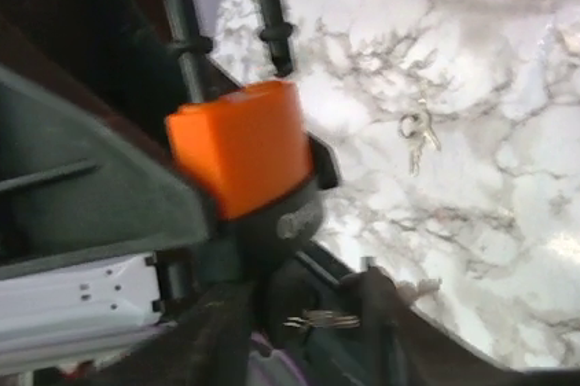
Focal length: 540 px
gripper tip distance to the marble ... 28.8 cm
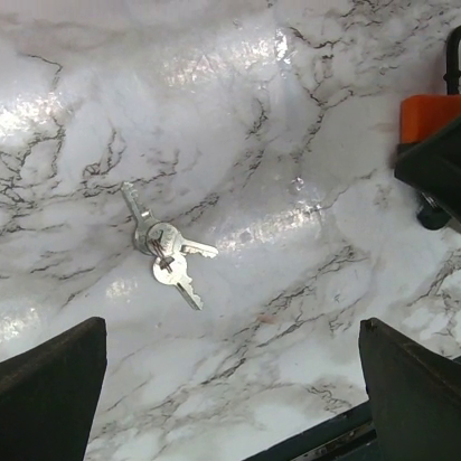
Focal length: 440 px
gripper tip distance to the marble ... 13.4 cm
